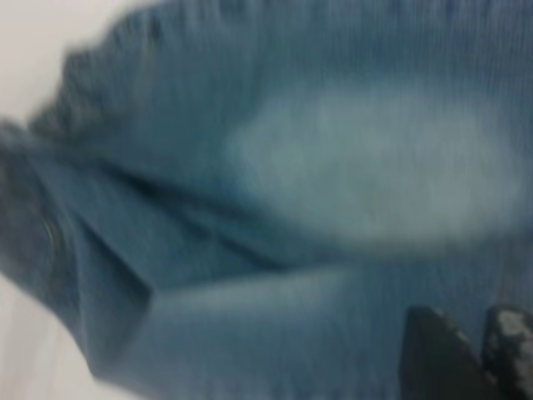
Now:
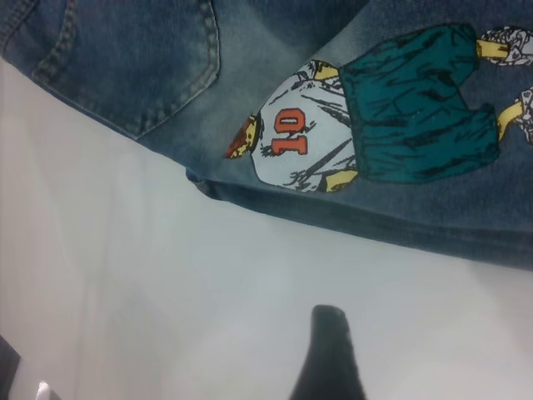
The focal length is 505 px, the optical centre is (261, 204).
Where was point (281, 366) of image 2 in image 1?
out of view
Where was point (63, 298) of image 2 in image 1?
out of view
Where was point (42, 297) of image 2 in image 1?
out of view
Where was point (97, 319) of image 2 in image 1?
out of view
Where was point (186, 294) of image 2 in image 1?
out of view
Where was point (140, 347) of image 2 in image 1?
out of view
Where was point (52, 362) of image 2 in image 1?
out of view
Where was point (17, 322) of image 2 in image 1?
out of view
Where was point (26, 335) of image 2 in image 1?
out of view
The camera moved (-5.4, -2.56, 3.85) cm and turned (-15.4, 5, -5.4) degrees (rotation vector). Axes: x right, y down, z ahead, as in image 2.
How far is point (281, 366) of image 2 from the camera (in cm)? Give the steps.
Same point in image 1: out of view, so can't triangulate
Depth: about 31.0 cm
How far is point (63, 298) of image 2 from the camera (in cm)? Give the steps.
Same point in image 1: out of view, so can't triangulate
Depth: about 42.3 cm
